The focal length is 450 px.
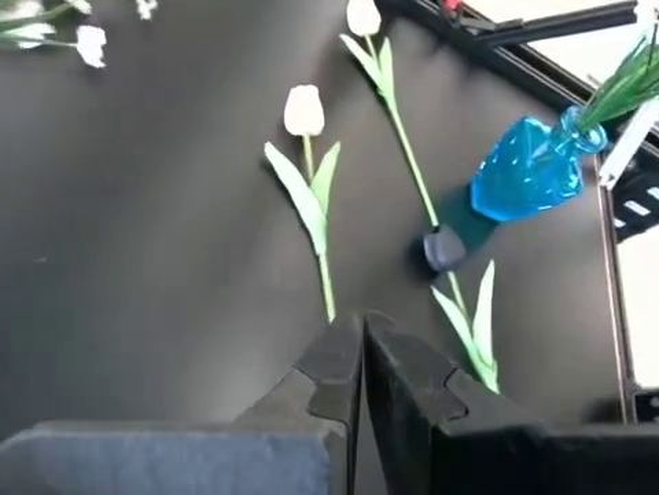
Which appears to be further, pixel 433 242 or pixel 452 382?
pixel 433 242

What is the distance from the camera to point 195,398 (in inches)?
11.06

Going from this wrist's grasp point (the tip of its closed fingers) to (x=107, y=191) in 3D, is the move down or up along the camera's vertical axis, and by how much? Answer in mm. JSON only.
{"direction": "up", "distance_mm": 60}

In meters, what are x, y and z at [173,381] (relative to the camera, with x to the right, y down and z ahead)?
(-0.099, 0.085, 0.280)

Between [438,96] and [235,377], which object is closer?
[235,377]

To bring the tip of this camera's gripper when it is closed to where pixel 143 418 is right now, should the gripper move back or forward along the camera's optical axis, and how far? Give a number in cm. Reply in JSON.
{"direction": "forward", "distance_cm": 15.4}

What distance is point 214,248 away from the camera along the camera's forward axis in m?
0.33

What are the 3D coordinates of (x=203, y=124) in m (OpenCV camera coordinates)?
(-0.106, -0.104, 0.374)

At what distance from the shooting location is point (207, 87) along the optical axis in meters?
0.39

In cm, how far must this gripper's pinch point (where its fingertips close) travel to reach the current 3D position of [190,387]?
21.0

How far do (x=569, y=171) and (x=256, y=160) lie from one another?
27.9 centimetres

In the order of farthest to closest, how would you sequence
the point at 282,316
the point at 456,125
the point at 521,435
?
the point at 456,125 → the point at 282,316 → the point at 521,435

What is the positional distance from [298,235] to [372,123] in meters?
0.17

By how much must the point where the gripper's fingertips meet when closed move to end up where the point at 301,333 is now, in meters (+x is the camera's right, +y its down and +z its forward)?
(-0.029, 0.044, 0.220)

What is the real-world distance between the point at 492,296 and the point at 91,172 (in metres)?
0.36

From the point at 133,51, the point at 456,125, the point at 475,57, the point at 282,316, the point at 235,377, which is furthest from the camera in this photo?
the point at 475,57

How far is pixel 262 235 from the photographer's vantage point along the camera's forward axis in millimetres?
352

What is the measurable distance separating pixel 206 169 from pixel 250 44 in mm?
161

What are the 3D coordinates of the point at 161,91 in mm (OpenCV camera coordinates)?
(-141, -131, 370)

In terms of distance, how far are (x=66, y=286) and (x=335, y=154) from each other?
0.786ft

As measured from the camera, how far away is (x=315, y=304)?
0.34 meters

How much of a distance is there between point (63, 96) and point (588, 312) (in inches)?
21.03

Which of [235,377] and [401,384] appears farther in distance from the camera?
[235,377]

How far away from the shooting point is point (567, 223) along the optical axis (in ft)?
1.75

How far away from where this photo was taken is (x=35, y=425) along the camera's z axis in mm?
240

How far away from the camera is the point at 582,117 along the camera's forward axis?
1.220 ft

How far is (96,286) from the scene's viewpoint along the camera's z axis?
11.20 inches
